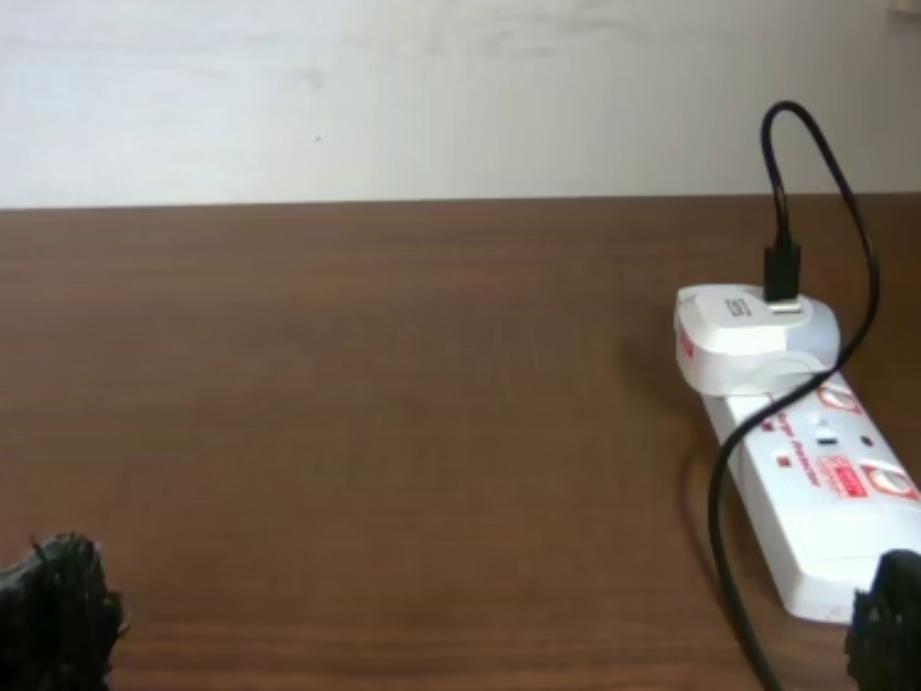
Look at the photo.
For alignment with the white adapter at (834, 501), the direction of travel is right.
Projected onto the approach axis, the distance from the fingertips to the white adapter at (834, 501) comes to 17.2 centimetres.
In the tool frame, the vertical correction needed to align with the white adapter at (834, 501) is 12.8 centimetres down.
